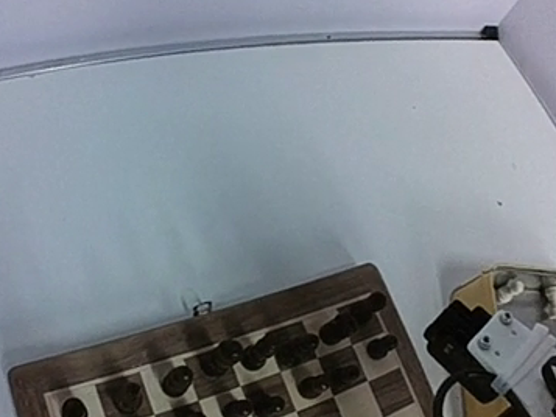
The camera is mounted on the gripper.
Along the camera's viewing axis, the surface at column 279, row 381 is 35 cm out.
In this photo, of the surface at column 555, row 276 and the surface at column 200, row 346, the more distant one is the surface at column 555, row 276.
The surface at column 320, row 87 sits 54 cm from the camera.
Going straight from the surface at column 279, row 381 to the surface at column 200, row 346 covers 6 cm.
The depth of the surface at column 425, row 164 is 54 cm.
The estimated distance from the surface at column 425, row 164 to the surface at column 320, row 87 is 13 cm.
